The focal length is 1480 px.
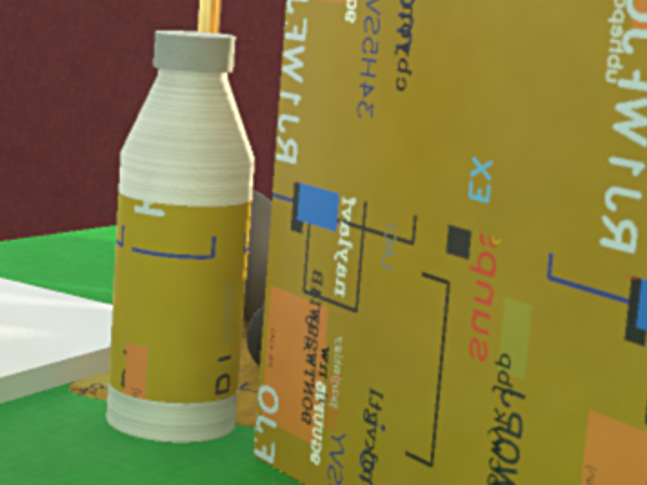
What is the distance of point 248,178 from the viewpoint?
55.4 cm

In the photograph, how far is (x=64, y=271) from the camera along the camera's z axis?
2.703 ft

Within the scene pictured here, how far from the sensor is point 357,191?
1.609 feet

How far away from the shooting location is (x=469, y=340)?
45.1cm

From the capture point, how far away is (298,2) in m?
0.511

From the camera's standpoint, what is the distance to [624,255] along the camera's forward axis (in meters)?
0.401
